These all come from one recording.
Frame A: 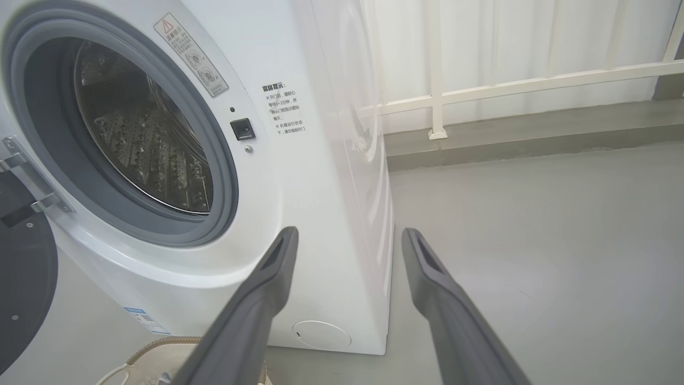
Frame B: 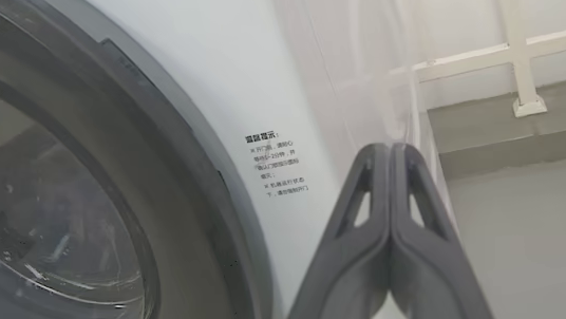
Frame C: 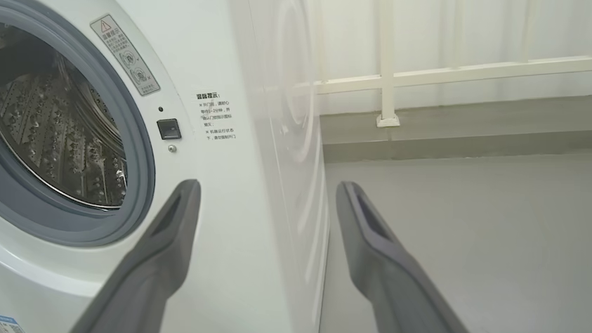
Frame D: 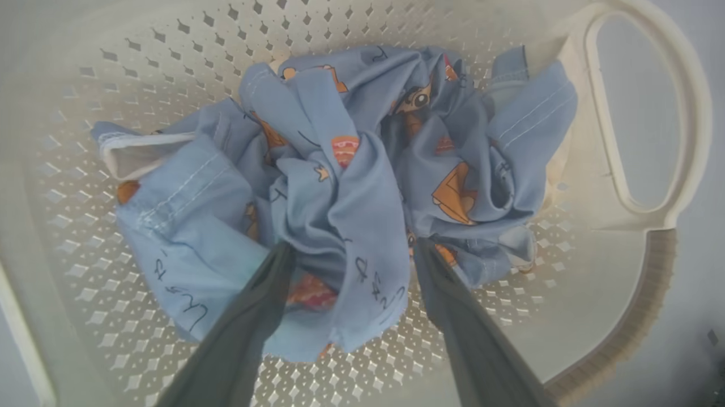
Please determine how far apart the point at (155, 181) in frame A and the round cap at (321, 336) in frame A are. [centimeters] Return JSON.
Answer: {"result_cm": 43.3}
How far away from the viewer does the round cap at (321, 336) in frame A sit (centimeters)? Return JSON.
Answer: {"result_cm": 43.9}
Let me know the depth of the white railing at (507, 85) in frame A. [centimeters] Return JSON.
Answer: {"result_cm": 86.1}
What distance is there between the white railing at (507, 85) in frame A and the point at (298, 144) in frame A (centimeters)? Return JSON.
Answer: {"result_cm": 91.3}
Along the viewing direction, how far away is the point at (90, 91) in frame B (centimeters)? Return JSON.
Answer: {"result_cm": 28.3}
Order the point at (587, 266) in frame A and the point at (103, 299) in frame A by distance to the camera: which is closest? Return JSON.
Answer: {"result": "point at (587, 266) in frame A"}
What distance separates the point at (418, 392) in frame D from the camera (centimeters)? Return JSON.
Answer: {"result_cm": 17.8}
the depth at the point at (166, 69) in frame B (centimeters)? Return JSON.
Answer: {"result_cm": 31.1}
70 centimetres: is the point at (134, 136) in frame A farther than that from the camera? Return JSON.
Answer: {"result": false}
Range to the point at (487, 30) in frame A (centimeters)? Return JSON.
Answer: {"result_cm": 83.6}
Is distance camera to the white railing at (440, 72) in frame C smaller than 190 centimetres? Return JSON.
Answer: {"result": true}
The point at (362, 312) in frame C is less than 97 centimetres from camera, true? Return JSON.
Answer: {"result": true}
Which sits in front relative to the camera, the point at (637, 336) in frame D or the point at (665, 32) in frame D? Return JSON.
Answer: {"result": "point at (665, 32) in frame D"}
